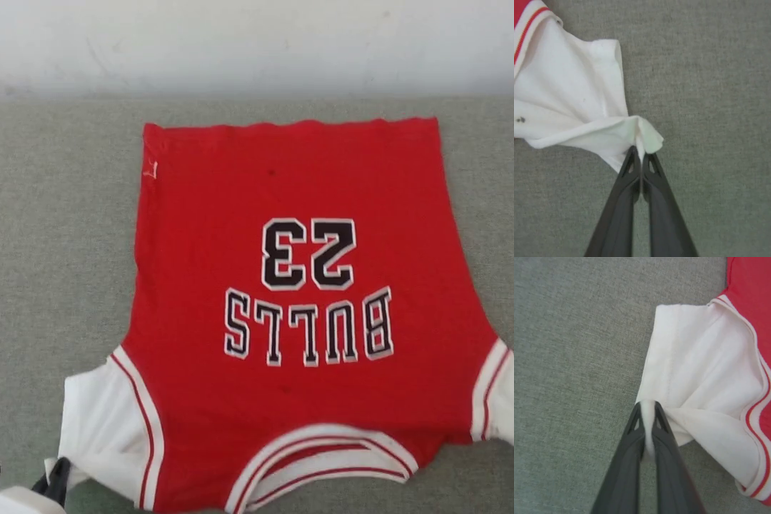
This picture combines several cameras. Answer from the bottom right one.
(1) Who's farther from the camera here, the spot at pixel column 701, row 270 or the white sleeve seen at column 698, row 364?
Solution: spot at pixel column 701, row 270
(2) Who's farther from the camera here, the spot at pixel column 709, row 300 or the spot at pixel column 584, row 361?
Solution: spot at pixel column 709, row 300
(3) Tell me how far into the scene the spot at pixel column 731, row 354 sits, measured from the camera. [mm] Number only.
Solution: 130
